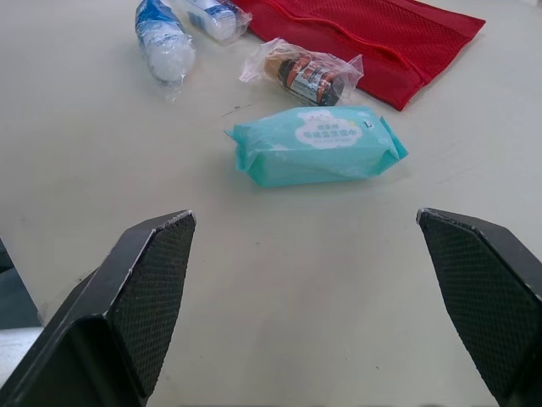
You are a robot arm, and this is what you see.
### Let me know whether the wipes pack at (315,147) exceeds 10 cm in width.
no

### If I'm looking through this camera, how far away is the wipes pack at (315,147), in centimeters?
19.5 cm

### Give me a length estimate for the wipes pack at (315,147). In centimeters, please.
10.6 cm

